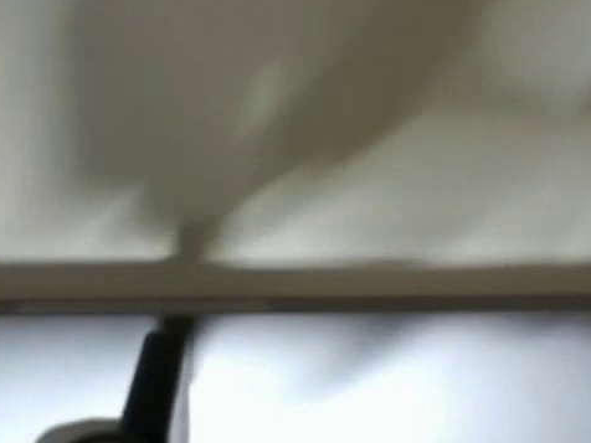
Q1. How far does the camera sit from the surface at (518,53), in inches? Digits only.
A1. 6.4

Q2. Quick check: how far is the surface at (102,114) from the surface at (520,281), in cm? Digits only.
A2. 8.4

